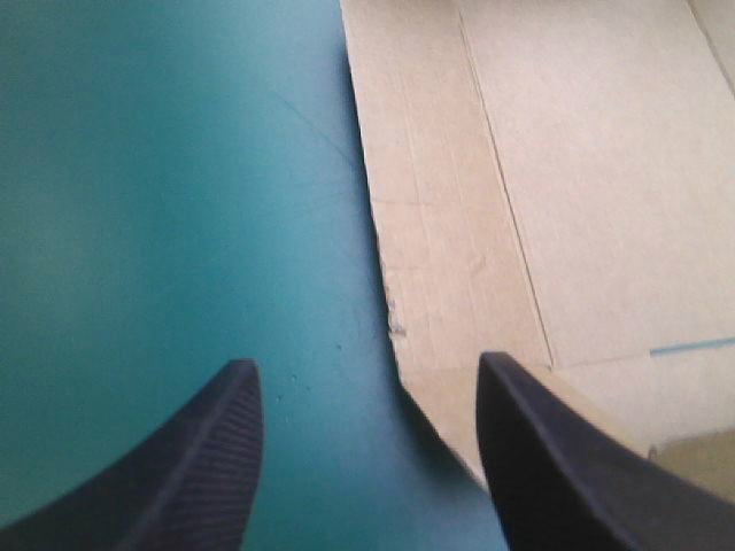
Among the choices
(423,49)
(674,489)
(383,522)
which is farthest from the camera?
(423,49)

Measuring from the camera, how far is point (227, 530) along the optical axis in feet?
0.313

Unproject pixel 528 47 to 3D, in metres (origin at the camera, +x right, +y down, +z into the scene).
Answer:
(0.115, -0.139, 0.398)

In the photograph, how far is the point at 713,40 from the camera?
0.396 metres

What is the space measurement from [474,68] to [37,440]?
34.4 centimetres

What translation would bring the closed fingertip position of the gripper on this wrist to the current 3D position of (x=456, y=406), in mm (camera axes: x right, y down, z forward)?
(45, 48, 164)

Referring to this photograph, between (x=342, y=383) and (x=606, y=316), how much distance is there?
15.5 centimetres

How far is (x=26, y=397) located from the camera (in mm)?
305

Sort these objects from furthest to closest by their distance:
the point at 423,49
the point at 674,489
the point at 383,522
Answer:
the point at 423,49
the point at 383,522
the point at 674,489

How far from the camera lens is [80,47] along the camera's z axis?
39.8 centimetres

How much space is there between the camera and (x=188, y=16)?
0.411 metres

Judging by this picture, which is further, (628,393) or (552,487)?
(628,393)

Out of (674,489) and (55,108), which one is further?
(55,108)

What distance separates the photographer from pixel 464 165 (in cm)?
36.1

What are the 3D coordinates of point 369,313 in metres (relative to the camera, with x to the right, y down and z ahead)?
(0.003, 0.038, 0.326)

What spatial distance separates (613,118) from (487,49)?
0.097m

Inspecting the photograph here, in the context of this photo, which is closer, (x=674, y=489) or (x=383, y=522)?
(x=674, y=489)

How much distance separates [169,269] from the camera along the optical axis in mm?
335

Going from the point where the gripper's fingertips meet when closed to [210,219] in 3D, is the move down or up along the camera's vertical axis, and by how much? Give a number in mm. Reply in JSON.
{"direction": "up", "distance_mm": 48}

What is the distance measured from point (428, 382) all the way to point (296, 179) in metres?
0.149

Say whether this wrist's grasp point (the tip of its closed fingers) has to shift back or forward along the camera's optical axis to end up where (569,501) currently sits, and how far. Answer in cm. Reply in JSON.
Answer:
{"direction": "back", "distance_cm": 4.9}

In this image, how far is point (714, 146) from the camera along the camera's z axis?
1.210ft

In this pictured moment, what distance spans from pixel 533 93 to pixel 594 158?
6.0cm

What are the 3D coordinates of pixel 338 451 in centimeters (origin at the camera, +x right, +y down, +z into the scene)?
(-1.3, 10.7, 29.7)

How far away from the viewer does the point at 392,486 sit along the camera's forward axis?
0.291 meters

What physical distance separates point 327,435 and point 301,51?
0.848ft

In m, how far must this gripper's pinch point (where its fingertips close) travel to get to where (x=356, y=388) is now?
0.195
